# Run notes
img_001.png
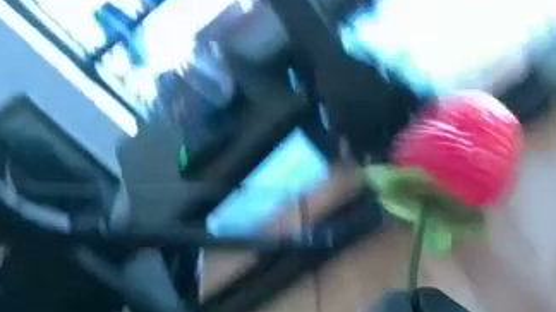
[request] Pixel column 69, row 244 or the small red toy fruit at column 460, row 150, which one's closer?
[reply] The small red toy fruit at column 460, row 150.
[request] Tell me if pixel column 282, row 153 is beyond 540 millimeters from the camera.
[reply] Yes.
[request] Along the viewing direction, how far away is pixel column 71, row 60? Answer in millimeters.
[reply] Around 3447 millimeters.
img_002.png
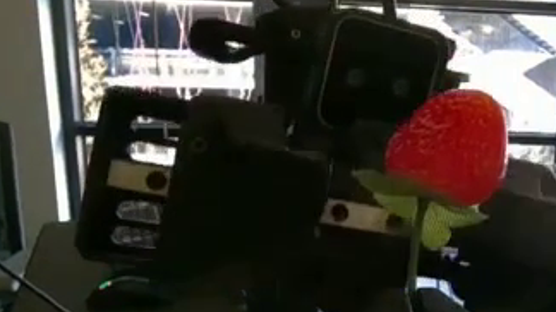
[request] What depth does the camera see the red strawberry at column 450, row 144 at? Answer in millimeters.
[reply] Around 99 millimeters.
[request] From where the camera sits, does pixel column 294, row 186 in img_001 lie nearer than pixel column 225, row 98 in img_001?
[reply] Yes.
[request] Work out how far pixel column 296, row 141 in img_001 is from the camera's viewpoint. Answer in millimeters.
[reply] Around 910 millimeters.
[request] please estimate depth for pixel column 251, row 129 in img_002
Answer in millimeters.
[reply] Around 173 millimeters.
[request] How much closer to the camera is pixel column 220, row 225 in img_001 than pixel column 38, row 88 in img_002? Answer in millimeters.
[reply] 2477 millimeters.
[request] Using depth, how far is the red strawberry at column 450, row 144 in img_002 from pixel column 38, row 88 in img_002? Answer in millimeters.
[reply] Around 3538 millimeters.
